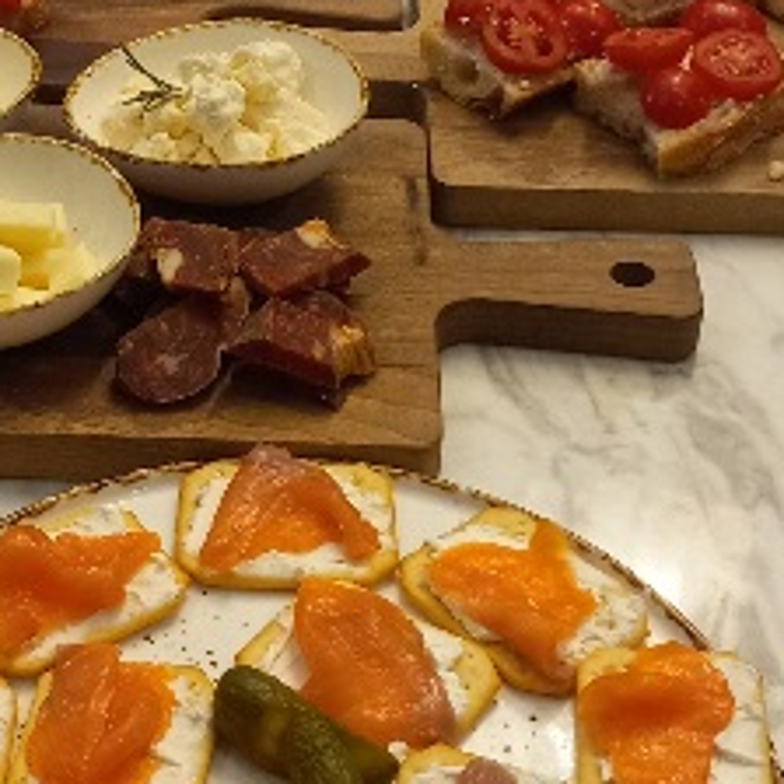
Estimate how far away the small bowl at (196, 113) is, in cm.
79.1
